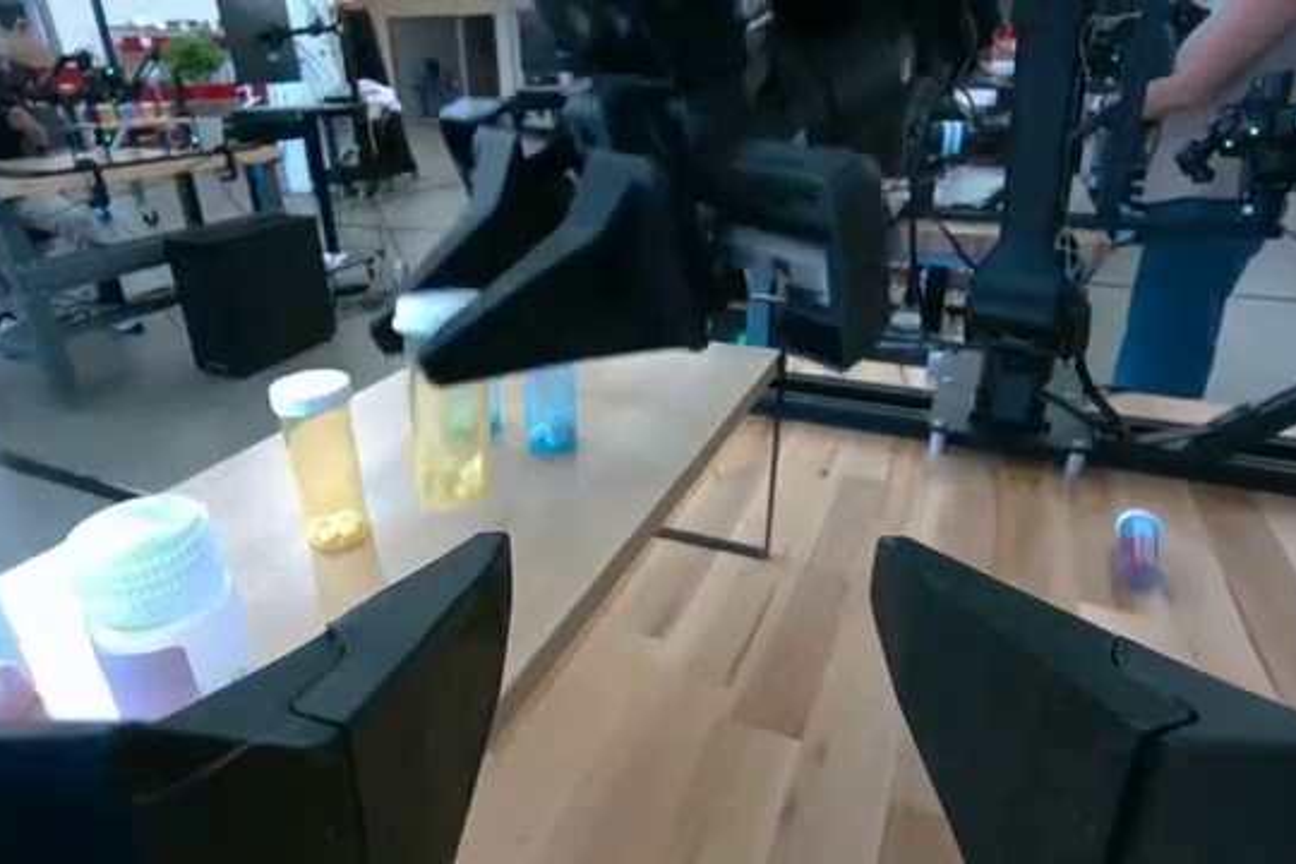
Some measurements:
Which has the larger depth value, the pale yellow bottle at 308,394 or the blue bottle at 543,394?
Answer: the blue bottle
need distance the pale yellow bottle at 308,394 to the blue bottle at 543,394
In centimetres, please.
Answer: 10.8 cm
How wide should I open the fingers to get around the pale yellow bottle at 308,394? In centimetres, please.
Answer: 2.2 cm
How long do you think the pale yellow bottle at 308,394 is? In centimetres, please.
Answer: 6.6 cm
